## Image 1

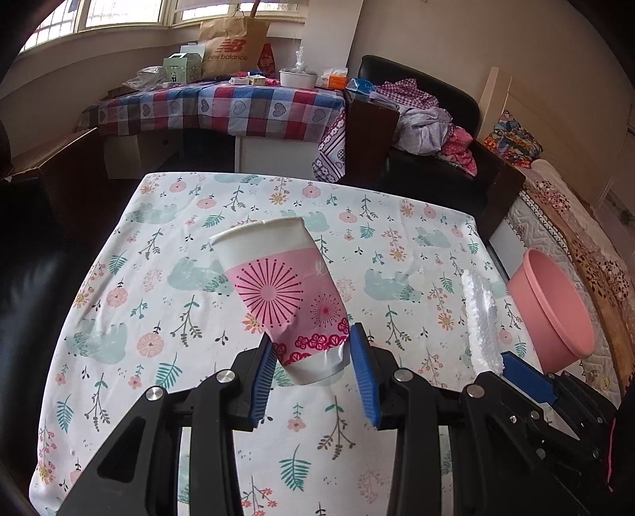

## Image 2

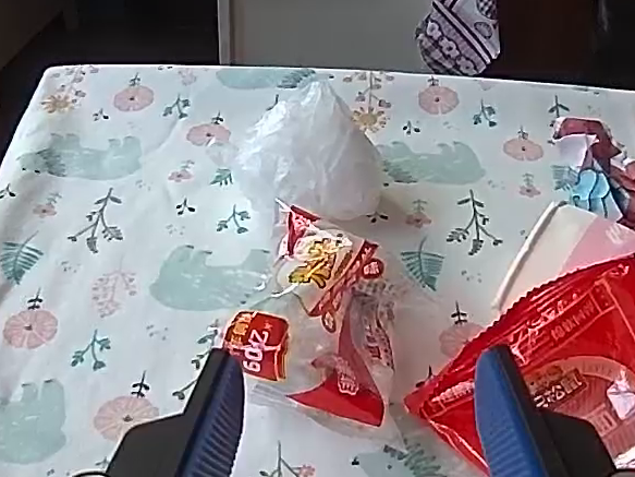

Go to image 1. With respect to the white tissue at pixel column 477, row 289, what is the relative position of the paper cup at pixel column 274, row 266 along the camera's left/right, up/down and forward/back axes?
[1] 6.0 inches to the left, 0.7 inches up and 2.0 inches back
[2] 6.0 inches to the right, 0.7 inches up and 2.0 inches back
1
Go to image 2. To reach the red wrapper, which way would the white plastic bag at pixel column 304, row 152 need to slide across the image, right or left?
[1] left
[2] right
2
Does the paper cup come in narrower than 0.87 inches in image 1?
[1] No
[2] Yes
1
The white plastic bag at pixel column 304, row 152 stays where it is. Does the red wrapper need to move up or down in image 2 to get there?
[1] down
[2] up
2
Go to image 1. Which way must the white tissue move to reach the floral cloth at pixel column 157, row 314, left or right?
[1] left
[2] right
1
